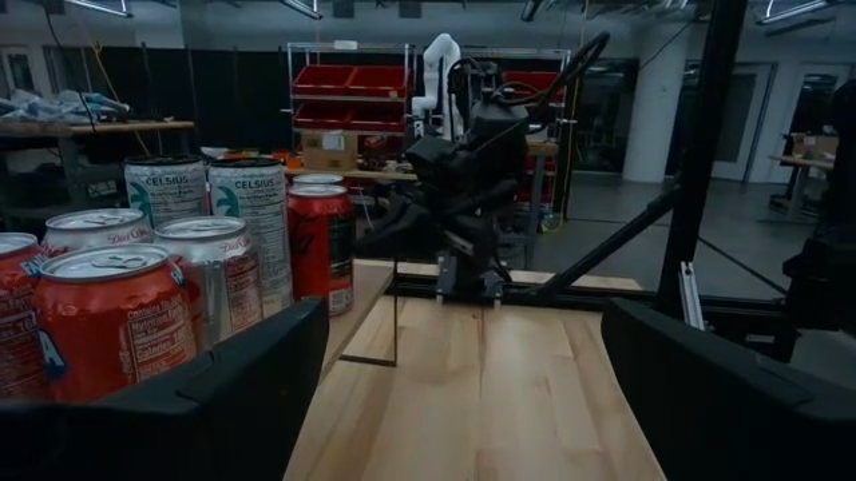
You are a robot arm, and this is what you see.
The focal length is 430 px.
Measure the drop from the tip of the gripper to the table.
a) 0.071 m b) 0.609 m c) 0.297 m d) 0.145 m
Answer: c
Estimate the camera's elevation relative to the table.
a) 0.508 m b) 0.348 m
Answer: b
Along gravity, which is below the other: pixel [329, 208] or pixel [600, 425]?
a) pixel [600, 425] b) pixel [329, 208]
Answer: a
